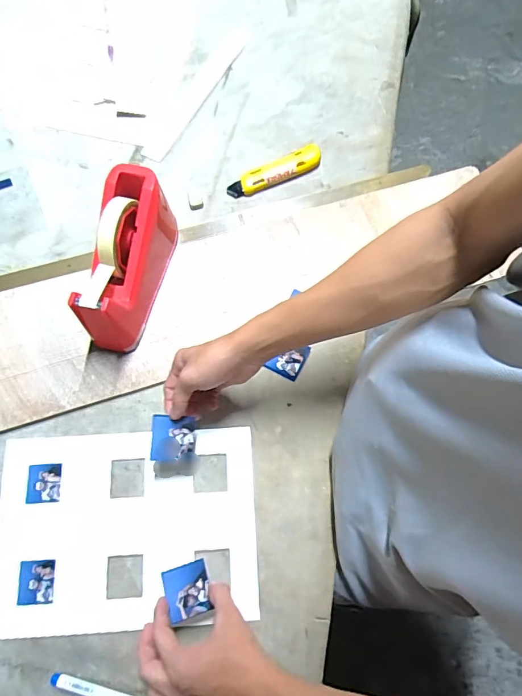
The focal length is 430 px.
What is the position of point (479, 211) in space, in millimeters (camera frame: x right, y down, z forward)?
(162, -101, 317)

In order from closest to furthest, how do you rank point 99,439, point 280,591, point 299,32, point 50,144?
point 280,591, point 99,439, point 50,144, point 299,32

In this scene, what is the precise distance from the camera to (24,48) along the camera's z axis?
683 mm

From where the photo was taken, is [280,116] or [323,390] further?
[280,116]

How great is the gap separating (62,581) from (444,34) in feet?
7.62

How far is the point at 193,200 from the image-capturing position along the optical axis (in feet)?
2.03

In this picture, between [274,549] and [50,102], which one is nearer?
[274,549]

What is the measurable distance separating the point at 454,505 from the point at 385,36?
768 mm

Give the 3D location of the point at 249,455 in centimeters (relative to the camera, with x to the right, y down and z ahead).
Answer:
(-1.4, 12.9, 51.2)

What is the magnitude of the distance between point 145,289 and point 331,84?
46.1 cm

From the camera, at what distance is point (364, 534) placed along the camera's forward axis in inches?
16.97

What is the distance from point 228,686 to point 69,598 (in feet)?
0.72

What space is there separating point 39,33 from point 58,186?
0.29 metres

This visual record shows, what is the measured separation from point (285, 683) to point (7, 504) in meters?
0.36

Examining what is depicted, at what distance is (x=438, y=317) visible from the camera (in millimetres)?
392

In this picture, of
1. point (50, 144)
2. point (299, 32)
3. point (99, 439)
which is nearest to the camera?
point (99, 439)

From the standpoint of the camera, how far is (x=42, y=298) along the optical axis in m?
0.57

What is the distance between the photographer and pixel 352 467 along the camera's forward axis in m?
0.43

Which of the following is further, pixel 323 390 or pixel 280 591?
pixel 323 390

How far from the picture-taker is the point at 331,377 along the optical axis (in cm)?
54.6

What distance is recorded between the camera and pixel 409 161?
1611mm

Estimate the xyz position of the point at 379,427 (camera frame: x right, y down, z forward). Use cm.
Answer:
(10.9, 7.4, 39.3)

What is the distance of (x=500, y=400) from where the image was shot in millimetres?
244
